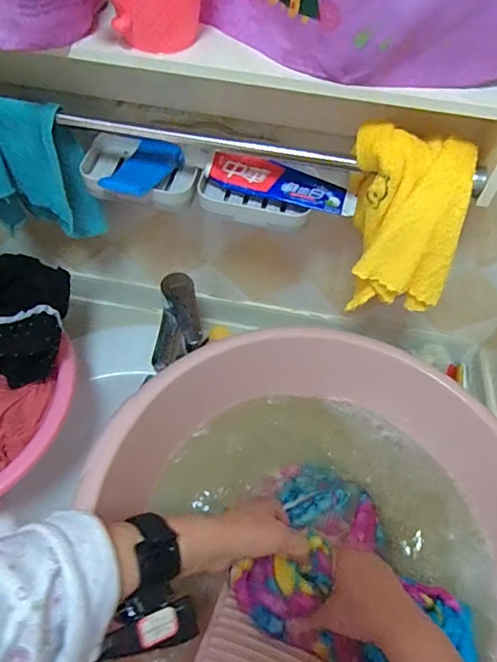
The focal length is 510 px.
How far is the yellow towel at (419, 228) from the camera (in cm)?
49.8
